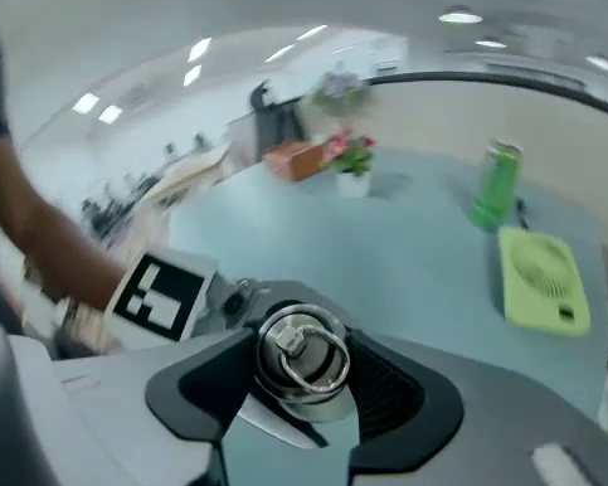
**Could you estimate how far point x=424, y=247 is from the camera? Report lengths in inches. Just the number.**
10.7

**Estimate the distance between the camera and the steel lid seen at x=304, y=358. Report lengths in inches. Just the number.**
3.7

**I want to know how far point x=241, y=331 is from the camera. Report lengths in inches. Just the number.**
3.9

